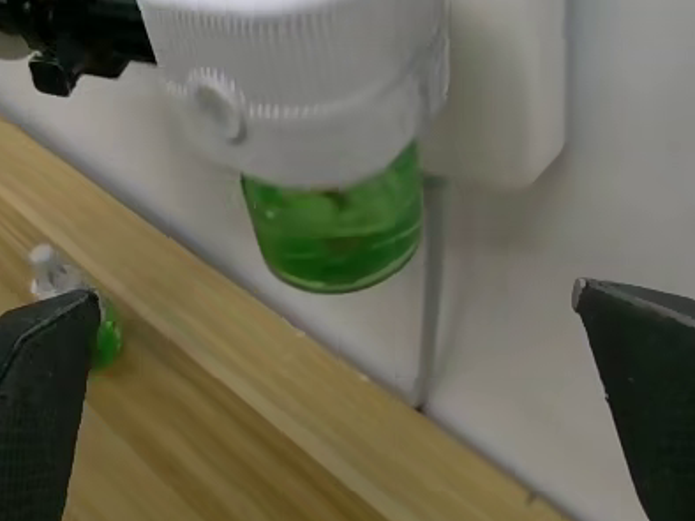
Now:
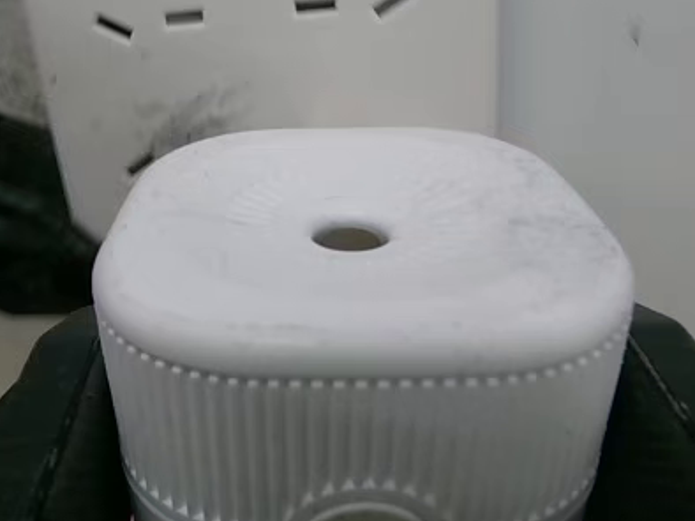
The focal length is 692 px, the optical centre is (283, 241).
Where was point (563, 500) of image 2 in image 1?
on the gripper
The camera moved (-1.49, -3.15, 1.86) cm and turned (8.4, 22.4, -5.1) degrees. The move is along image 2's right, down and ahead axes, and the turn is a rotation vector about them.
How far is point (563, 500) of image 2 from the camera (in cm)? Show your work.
Same point in image 1: it moves with the camera, so can't triangulate
Depth ≈ 6.9 cm
